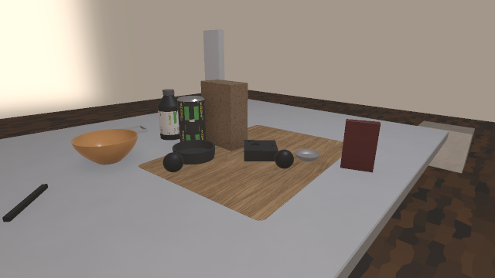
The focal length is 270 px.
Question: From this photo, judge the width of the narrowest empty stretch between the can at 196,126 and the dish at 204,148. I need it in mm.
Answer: 7

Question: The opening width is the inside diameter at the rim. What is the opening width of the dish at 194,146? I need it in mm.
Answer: 90

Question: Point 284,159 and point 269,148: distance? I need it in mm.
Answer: 70

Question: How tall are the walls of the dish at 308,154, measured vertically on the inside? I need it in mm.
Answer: 9

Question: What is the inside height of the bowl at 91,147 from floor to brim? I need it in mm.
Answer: 47

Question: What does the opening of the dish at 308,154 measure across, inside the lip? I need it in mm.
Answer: 55

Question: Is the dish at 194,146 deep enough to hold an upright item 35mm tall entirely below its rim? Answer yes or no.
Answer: no

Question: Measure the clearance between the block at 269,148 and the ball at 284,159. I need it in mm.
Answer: 15

